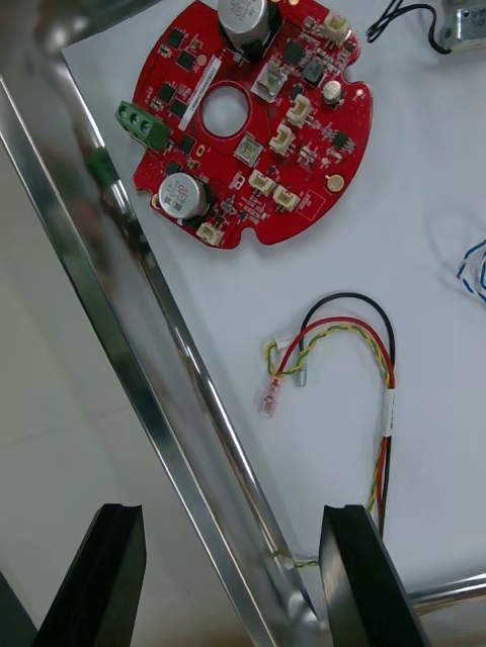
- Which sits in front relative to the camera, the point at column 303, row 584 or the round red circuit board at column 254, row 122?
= round red circuit board at column 254, row 122
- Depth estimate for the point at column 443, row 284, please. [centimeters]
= 16.6
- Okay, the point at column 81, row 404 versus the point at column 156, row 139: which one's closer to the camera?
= point at column 156, row 139
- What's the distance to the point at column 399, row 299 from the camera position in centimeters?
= 16.9
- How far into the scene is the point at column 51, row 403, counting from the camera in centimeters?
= 20.0
